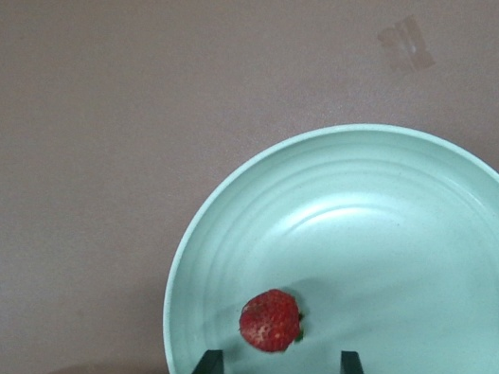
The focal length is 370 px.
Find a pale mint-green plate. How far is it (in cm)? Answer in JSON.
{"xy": [416, 260], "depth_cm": 20.0}
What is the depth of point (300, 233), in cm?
20.0
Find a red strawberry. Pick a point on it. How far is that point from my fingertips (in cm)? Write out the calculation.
Where the fingertips would meet: pixel (281, 370), depth ≈ 16.4 cm
Red strawberry: pixel (270, 317), depth ≈ 17.7 cm
Ahead = object depth − fingertip depth = 17.7 − 16.4 = 1.3 cm
Right of the fingertips ≈ -0.6 cm
Down from the fingertips ≈ -2.1 cm
Distance = √(ahead² + right² + down²) = √(1.3² + (-0.6)² + (-2.1)²) = 2.5 cm
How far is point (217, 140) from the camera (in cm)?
20.4
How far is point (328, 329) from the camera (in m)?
0.202
